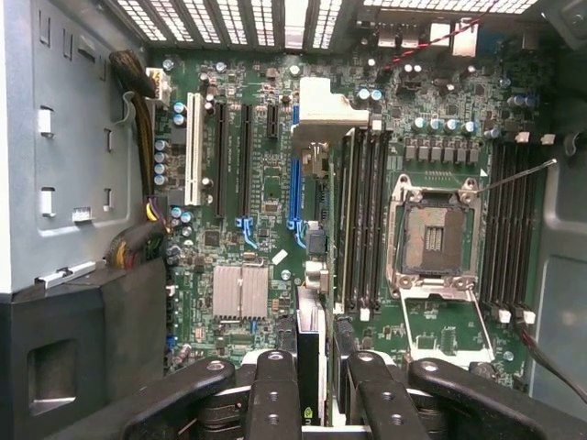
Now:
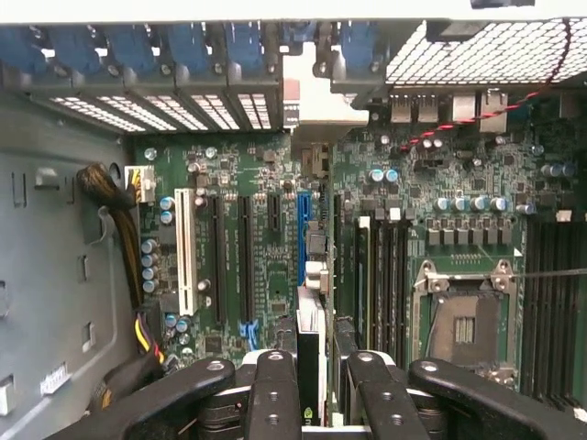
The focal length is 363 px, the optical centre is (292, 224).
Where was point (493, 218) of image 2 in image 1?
[464, 141]
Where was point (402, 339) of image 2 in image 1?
[378, 243]
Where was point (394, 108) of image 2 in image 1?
[381, 34]
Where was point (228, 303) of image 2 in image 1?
[228, 201]
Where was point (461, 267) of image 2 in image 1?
[433, 182]
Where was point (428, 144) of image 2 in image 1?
[409, 68]
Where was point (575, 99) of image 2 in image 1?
[536, 33]
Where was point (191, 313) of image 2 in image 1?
[195, 203]
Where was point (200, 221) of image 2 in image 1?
[208, 127]
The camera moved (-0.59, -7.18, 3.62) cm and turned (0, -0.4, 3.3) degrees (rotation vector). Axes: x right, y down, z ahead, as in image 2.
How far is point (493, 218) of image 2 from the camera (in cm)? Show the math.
In image 1: (464, 141)
Lens distortion: small
With the camera's turn undone = (464, 141) rotated by (0, 0.4, -3.3) degrees = (462, 131)
Disparity in y = 131 - 218 = -87 px
Pixels from centre = 131 - 224 = -93 px
Depth = (focal length × move down - pixels from centre × move ahead) / disparity = (363 × (-7.18) - (-93) × 3.62) / (-87) = (-2606.34 - (-336.66)) / (-87) = -2269.68 / (-87) = 26.1 cm
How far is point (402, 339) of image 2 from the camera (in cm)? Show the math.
In image 1: (378, 243)
Lens distortion: small
With the camera's turn undone = (378, 243) rotated by (0, 0.4, -3.3) degrees = (382, 238)
Disparity in y = 238 - 339 = -101 px
Pixels from centre = 238 - 224 = 14 px
Depth = (focal length × move down - pixels from centre × move ahead) / disparity = (363 × (-7.18) - 14 × 3.62) / (-101) = (-2606.34 - 50.68) / (-101) = -2657.02 / (-101) = 26.3 cm
